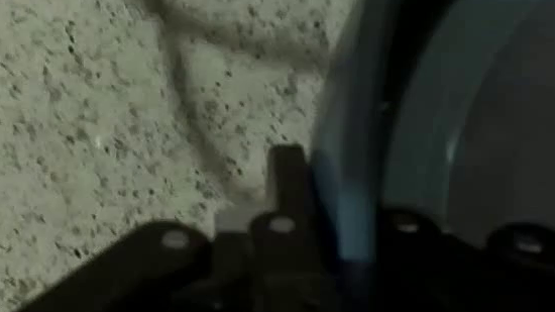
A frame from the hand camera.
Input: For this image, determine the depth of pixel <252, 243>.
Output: 12.5 centimetres
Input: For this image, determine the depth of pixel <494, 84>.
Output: 18.9 centimetres
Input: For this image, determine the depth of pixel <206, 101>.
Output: 31.1 centimetres
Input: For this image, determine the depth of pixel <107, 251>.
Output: 11.7 centimetres
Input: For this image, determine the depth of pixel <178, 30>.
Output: 30.6 centimetres
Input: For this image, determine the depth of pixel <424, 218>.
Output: 13.8 centimetres
